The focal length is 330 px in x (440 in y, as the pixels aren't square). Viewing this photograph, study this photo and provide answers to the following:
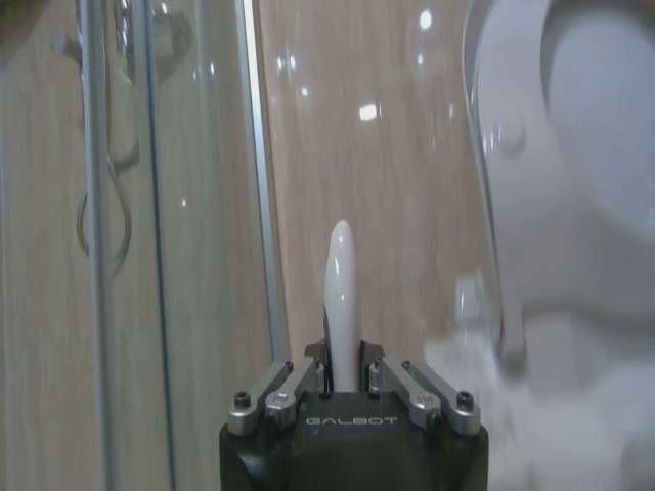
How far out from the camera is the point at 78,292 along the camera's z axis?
89.7 cm

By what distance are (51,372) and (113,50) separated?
2.231 feet

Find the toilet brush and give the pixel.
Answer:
(340,307)

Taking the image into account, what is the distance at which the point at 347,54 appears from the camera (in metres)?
0.820

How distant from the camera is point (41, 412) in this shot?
0.890 meters

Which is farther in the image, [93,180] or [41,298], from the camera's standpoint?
[41,298]

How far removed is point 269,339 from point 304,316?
91 millimetres

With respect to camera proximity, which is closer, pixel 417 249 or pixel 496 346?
pixel 496 346

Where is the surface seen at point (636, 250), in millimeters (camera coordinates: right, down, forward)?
(322, -5, 343)

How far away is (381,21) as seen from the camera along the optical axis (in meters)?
0.809

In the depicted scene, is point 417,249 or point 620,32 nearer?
point 620,32

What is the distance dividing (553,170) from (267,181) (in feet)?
2.024

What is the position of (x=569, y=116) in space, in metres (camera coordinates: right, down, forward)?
(0.345, -0.151, 0.470)

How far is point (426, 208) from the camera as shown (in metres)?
0.746

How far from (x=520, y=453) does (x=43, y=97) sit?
130.7 cm

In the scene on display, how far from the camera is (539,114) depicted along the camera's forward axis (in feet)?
1.292

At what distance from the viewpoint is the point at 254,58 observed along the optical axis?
83.3 cm

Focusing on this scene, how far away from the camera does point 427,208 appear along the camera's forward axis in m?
0.745
